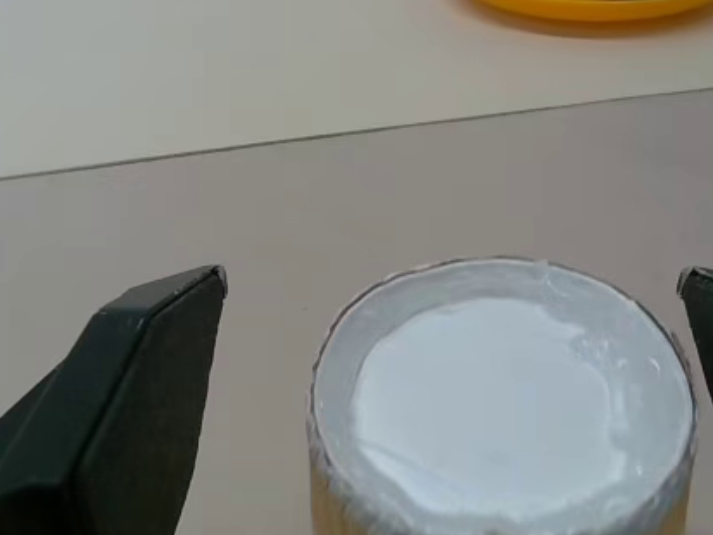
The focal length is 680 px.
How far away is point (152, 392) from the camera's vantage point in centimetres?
7.5

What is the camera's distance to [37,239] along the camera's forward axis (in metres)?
0.284

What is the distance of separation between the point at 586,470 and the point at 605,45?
0.345 metres

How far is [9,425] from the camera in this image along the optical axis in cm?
6.5

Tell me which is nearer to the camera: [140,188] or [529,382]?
[529,382]

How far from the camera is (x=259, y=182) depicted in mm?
298

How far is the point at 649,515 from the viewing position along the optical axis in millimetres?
76

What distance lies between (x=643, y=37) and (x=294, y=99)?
0.652 feet

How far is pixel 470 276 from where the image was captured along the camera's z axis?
98 mm

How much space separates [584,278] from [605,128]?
0.766ft

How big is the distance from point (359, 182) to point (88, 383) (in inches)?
8.99

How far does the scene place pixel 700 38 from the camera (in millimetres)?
366

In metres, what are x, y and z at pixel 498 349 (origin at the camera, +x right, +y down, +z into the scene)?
(0.019, 0.011, 0.090)

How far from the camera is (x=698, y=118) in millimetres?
301

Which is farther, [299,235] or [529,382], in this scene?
[299,235]

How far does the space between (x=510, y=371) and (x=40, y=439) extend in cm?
5.4

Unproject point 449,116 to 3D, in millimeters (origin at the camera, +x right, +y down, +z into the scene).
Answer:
(45, -73, 325)

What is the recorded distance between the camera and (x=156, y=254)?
0.870 ft

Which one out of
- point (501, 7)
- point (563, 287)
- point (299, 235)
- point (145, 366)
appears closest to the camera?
point (145, 366)

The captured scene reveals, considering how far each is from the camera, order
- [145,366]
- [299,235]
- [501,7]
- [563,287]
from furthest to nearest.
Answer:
[501,7] → [299,235] → [563,287] → [145,366]

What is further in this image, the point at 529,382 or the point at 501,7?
the point at 501,7

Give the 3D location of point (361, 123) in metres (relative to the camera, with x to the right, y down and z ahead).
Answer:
(0.003, -0.070, 0.330)
